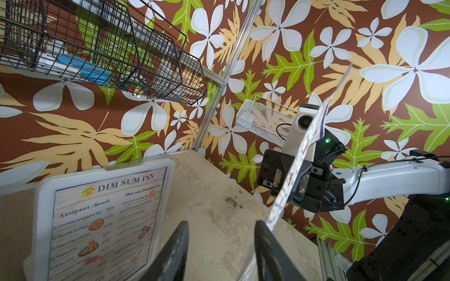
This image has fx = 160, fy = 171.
distance, fingertips to the menu (cm): 19.8
